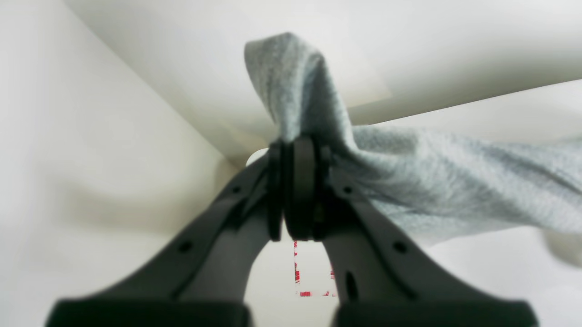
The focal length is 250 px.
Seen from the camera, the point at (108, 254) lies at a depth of forty-eight centimetres.
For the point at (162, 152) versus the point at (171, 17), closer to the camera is the point at (171, 17).
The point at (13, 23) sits forty centimetres from the camera.
